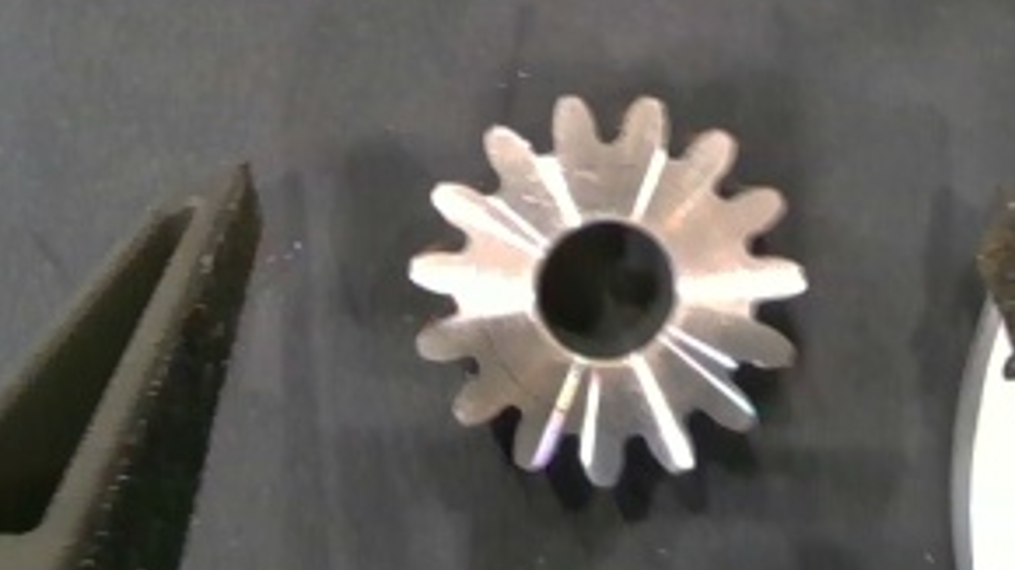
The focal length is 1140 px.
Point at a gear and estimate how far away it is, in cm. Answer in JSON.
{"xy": [631, 358], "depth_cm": 12.0}
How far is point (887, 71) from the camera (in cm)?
14.4
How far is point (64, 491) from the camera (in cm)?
8.0
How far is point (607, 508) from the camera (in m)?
0.148
